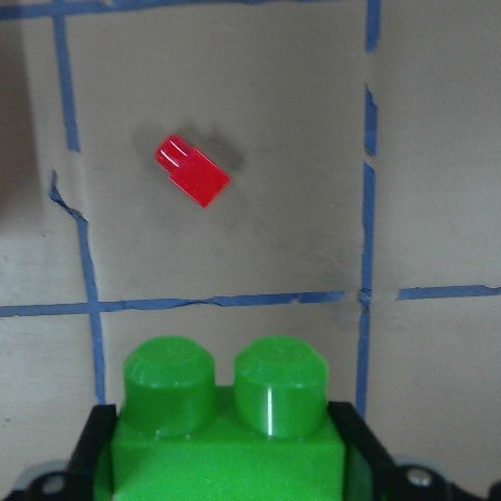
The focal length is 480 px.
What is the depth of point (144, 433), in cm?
13.0
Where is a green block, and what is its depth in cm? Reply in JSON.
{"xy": [258, 438], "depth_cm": 12.8}
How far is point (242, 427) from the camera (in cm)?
13.2
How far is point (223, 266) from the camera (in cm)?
41.1
